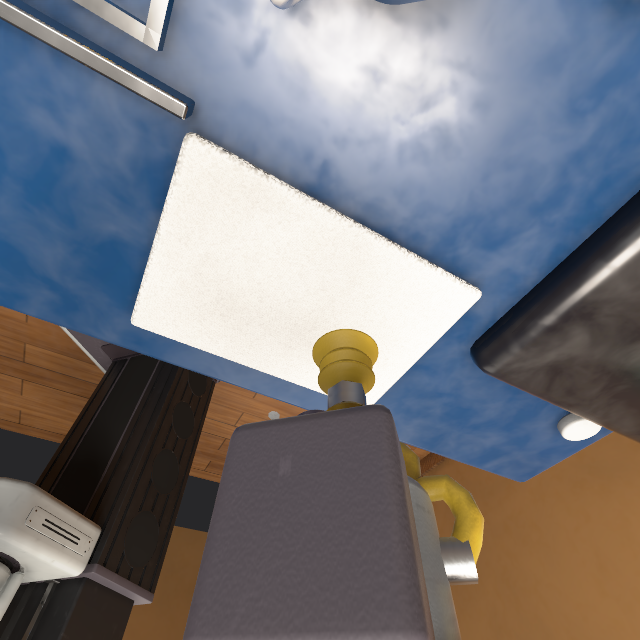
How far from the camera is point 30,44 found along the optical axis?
0.207 meters

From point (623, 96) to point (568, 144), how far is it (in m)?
0.036

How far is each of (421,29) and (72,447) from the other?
1.164m

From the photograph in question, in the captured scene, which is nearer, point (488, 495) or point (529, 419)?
point (529, 419)

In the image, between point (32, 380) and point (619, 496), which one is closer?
point (619, 496)

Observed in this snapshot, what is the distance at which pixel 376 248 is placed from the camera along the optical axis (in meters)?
0.275

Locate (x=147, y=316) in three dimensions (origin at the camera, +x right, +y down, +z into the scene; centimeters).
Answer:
(-15.1, -0.3, 31.4)

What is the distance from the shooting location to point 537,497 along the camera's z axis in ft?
4.854

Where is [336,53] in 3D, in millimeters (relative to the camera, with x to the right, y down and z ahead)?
(10, -157, 211)

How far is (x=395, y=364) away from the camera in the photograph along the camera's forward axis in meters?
0.353

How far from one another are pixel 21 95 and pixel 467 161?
291 millimetres

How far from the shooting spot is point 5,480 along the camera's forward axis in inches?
24.09

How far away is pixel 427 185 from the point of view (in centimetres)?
25.8

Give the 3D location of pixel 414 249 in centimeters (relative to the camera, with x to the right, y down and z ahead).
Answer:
(7.7, -5.7, 28.9)

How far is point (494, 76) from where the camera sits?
0.218 m

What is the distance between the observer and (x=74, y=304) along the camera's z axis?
1.048 ft

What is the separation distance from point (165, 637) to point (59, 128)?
2.986 meters

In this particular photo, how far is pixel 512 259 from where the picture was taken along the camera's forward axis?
0.296 m

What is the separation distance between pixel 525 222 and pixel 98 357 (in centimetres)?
136.5

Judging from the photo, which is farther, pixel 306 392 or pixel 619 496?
pixel 619 496

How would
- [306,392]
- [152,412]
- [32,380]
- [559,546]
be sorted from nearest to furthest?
[306,392] → [152,412] → [559,546] → [32,380]

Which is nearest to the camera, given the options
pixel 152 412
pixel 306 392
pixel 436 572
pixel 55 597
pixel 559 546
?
pixel 436 572

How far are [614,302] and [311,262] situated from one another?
24.6 centimetres
